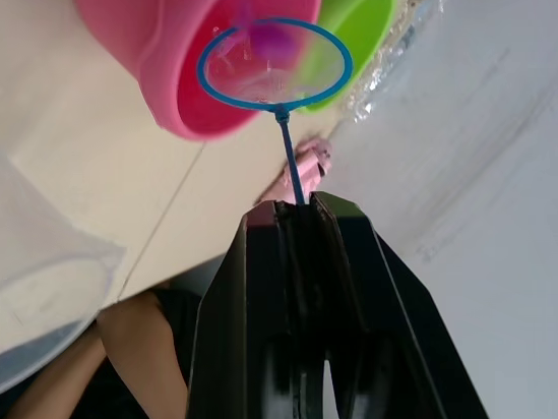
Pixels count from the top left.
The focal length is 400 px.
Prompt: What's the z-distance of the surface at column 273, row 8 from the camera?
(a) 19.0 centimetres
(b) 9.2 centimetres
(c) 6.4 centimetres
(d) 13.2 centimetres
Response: a

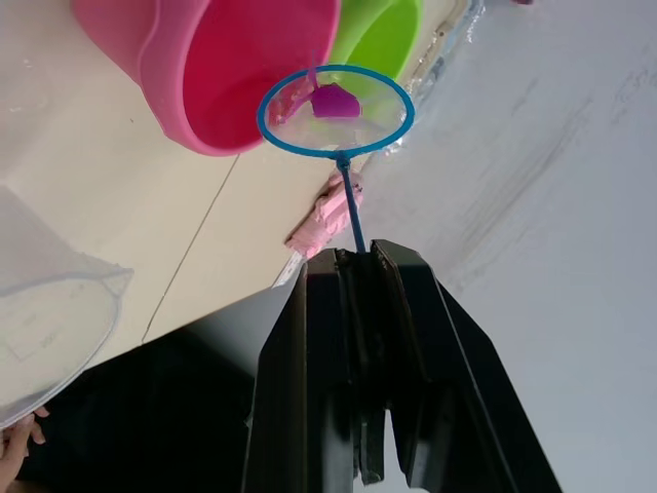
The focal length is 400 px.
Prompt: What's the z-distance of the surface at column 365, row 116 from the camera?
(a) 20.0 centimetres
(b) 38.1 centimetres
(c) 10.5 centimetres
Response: a

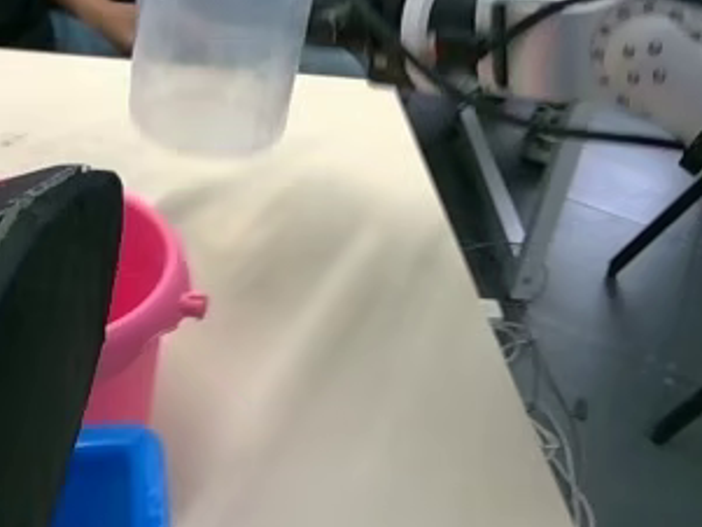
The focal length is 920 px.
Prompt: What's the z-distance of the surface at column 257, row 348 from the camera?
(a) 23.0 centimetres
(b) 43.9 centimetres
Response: b

